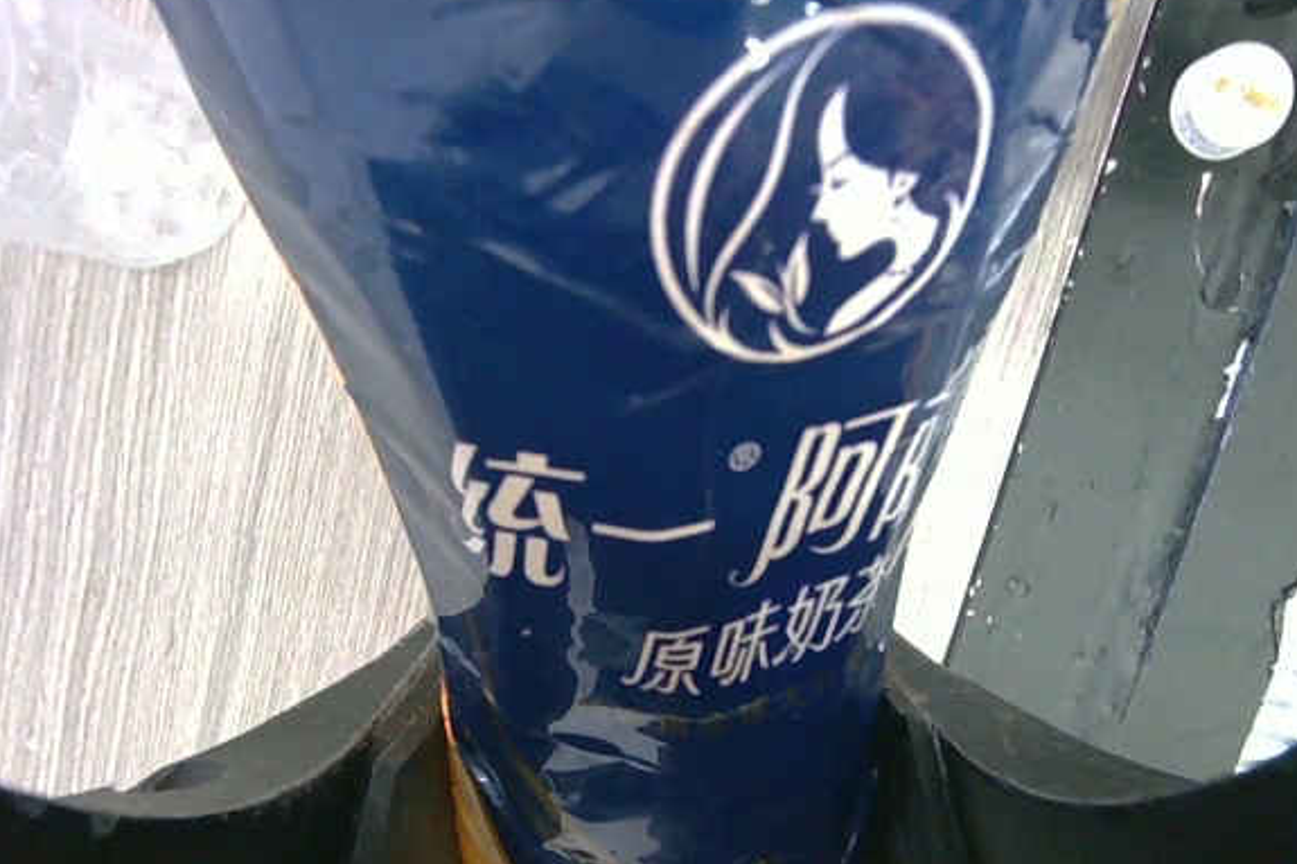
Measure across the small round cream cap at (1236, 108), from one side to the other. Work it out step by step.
Actual size ≈ 3.0 cm
Opposite edges: (1209, 54), (1255, 147)
Size in pixels = √((1255 - 1209)² + (147 - 54)²) = 104 px
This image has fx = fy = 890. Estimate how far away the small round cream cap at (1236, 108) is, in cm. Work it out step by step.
Distance = focal length · actual size / size in pixels = 890 · 3.0 / 104 = 25.7 cm
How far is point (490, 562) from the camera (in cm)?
6.7
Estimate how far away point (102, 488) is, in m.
0.283
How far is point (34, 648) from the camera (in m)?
0.291
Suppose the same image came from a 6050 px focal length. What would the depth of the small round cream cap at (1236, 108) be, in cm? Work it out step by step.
Distance = focal length · actual size / size in pixels = 6050 · 3.0 / 104 = 174.5 cm
